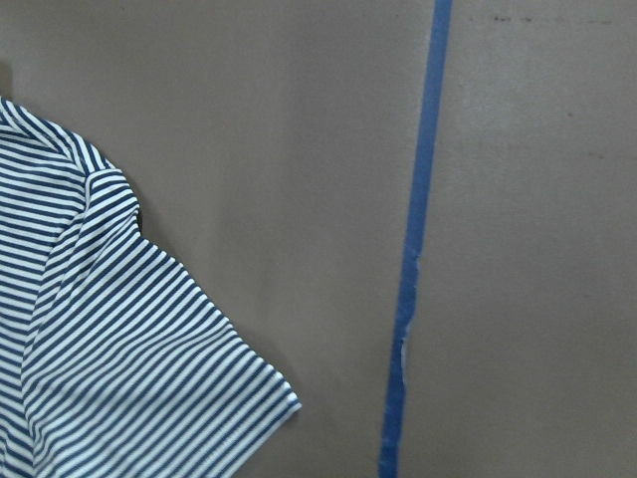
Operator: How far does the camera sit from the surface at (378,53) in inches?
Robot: 11.2 inches
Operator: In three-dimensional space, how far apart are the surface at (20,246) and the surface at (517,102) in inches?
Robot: 12.5 inches
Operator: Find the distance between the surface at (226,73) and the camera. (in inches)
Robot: 11.7 inches
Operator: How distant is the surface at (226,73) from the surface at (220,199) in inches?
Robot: 3.3 inches
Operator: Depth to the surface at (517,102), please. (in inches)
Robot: 10.4 inches
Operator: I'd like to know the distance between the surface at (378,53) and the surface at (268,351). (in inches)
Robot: 7.5 inches
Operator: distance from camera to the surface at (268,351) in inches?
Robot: 10.2 inches
